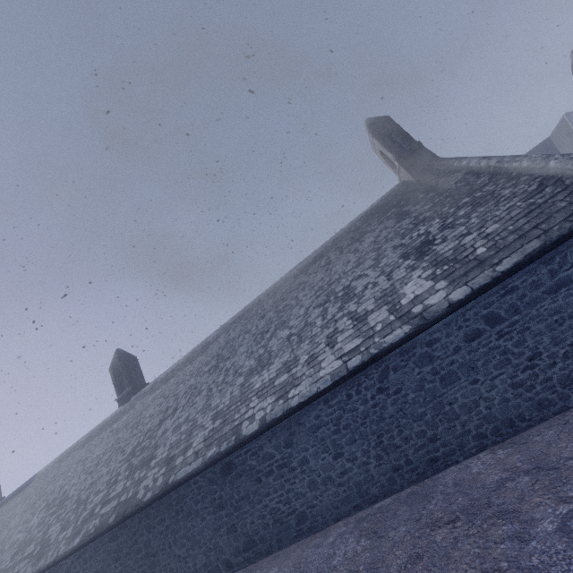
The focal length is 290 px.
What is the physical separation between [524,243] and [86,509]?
1835 cm

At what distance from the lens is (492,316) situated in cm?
655

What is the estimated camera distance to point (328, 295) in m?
11.1

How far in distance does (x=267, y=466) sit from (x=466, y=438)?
5226 mm

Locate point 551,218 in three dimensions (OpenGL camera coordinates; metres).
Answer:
(6.11, 1.55, -6.59)

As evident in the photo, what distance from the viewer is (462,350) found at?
670 cm

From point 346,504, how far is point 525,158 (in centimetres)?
1082

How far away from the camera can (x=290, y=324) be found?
1148cm

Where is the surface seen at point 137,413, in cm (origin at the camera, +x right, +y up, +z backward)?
(-902, -766, -1733)

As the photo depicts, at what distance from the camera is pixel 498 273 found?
21.3ft

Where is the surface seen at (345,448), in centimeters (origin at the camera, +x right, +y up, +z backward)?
(152, -419, -743)

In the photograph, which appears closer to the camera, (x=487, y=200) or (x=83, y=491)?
(x=487, y=200)

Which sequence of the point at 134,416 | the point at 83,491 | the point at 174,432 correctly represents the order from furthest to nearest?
the point at 134,416, the point at 83,491, the point at 174,432

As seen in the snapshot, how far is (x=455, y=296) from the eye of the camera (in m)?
6.86

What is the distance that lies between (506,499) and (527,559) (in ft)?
4.21

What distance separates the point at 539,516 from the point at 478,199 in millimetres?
8178

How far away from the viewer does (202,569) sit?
8.55m

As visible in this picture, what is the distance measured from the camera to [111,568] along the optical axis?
32.7 feet

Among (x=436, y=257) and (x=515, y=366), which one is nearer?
(x=515, y=366)

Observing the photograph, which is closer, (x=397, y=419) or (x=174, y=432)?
(x=397, y=419)

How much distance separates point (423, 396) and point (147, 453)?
11341 mm

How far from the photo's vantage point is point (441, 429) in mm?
6633

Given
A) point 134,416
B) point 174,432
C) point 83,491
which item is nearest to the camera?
point 174,432
